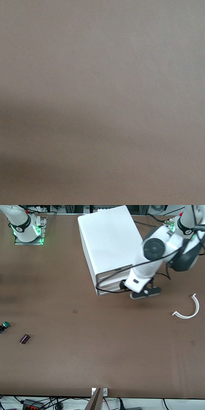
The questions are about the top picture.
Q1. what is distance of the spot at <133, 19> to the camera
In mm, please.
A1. Approximately 355 mm

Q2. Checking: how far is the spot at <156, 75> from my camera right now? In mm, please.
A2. Approximately 364 mm

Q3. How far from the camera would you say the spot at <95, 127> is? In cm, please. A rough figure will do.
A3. Approximately 37 cm

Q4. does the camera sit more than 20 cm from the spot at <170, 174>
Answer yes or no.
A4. Yes

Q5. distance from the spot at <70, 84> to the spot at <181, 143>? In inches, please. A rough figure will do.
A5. Approximately 6 in

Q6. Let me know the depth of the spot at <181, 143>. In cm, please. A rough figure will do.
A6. Approximately 37 cm

